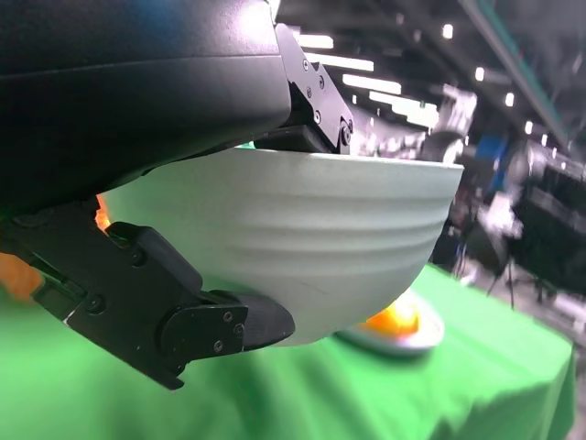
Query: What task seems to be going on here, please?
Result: Gripping and holding up a bowl.
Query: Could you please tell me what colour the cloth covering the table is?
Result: The cloth is bright green.
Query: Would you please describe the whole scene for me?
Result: A black gripper holds a pale bowl with ridged sides above a table covered in cloth. On the table behind it, a bright orange item rests on a light-coloured plate or shallow dish. The background is a blurry, large indoor space with rows of bright ceiling lights.
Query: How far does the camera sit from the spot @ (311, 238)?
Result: 16.3 cm.
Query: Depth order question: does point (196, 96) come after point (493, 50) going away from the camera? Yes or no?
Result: No.
